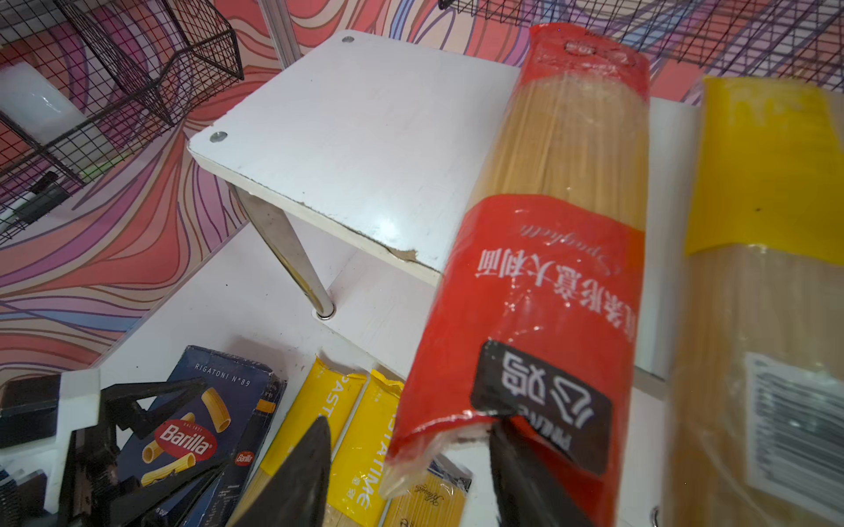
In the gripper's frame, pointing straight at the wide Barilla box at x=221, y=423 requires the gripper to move down.
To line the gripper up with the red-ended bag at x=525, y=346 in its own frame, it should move 3.8 cm to the right and 2.6 cm up.
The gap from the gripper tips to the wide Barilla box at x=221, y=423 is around 39.7 cm.
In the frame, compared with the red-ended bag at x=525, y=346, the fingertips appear lower.
